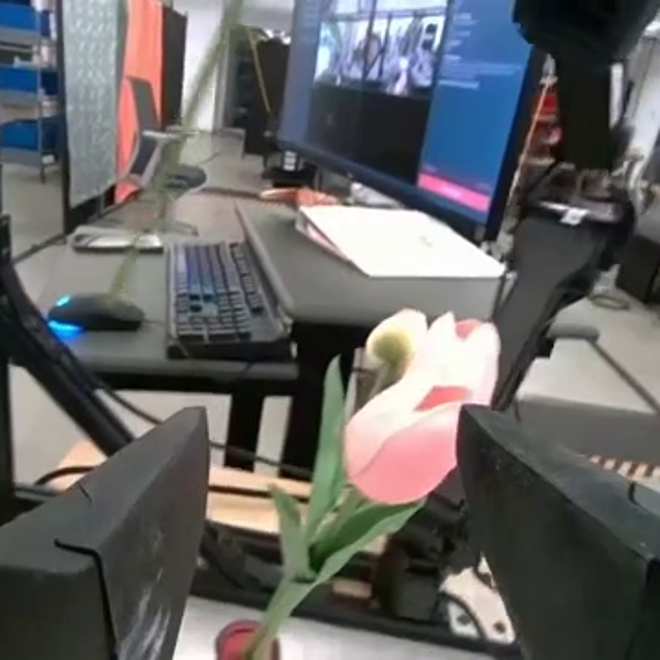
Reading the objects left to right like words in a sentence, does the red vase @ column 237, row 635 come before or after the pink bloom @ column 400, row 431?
before

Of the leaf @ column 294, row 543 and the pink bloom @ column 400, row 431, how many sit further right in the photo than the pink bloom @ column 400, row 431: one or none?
none

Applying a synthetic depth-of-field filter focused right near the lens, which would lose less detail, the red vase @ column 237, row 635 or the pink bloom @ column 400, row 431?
the pink bloom

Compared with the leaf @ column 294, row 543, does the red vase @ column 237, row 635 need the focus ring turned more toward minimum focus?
no

